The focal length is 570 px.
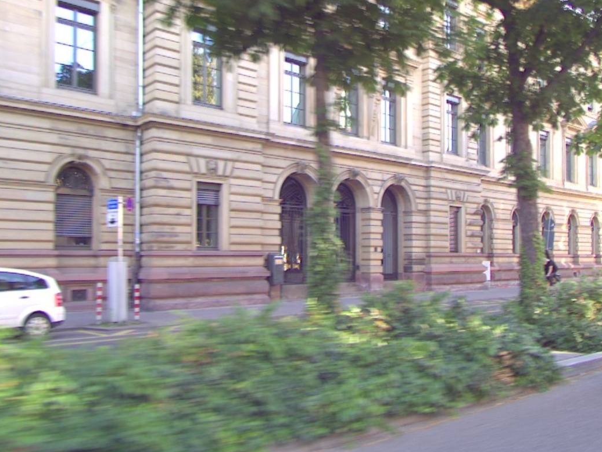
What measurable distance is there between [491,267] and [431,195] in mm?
7161

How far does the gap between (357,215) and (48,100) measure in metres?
13.1

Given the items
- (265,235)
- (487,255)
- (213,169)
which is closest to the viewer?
(213,169)

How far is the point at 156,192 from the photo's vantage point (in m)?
17.5

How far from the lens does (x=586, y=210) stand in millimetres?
39771

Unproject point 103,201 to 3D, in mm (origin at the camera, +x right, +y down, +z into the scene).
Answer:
(-6063, -718, 17350)

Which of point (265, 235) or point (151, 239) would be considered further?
point (265, 235)

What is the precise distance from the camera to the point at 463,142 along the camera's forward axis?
2876 cm

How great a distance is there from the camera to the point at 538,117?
11636 mm

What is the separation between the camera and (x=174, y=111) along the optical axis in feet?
59.7

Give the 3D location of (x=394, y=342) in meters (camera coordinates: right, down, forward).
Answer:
(0.92, 1.11, 5.66)

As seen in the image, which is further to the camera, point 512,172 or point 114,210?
point 114,210

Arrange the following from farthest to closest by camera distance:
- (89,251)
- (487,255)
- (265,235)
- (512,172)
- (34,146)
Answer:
(487,255) → (265,235) → (89,251) → (34,146) → (512,172)

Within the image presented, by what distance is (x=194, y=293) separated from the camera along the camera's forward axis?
18087mm

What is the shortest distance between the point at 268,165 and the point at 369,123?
5.82 meters

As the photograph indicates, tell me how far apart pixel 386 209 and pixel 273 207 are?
26.7ft

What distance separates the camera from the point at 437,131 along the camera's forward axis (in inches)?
1080

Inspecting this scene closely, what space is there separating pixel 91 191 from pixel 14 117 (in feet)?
9.72

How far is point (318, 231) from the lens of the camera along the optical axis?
7.40 m

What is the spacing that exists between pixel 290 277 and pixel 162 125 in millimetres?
9146

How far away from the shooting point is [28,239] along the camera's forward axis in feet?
52.0

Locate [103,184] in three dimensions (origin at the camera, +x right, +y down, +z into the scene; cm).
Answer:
(-603, -122, 1728)

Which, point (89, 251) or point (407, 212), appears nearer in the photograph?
point (89, 251)
